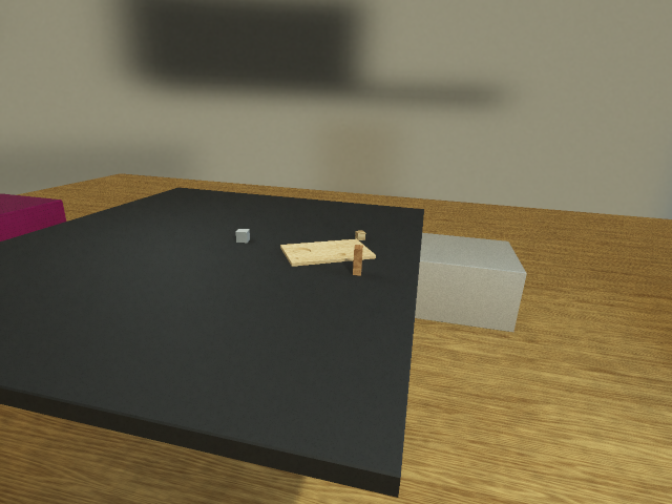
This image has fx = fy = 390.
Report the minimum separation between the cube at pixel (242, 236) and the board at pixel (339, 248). 9 centimetres
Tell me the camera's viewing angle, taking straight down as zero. 70 deg
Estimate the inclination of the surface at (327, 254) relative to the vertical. 89 deg
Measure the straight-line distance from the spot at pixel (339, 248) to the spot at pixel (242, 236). 25 centimetres
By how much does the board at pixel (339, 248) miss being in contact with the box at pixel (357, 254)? 5 centimetres
